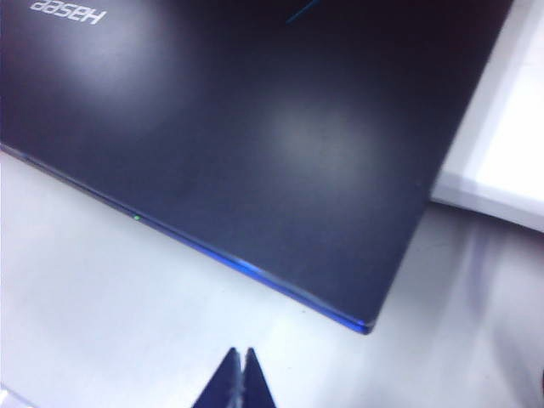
Input: What's the camera's distance to the point at [237, 132]? In cm, please.
Output: 12.9 centimetres
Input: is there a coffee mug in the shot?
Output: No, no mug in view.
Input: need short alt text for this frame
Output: Closed Hasee laptop on a pale surface.
Input: In terms of distance from the camera, does the point at [25, 359] exceed the point at [303, 141]?
Output: yes
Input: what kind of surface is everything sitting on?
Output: A plain whitish-grey surface.
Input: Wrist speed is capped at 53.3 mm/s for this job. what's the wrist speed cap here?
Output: The wrist speed is capped at 53.3 mm/s.
